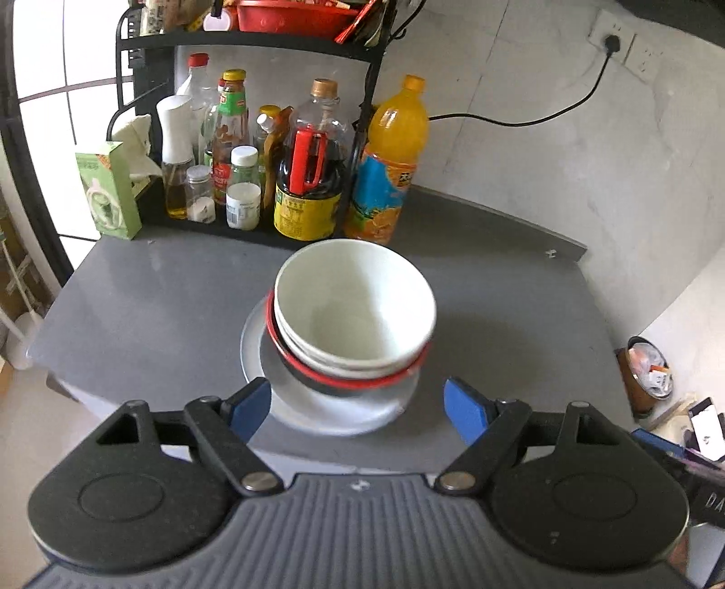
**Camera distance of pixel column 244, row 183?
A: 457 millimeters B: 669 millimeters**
A

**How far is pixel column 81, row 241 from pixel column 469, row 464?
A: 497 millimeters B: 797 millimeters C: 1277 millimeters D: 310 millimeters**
C

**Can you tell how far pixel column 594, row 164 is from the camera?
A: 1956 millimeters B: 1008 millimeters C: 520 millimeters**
C

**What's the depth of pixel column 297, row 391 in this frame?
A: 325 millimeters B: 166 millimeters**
A

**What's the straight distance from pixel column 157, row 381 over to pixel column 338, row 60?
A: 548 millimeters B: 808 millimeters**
A

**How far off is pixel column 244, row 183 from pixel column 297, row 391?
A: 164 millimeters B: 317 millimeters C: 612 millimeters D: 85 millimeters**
B

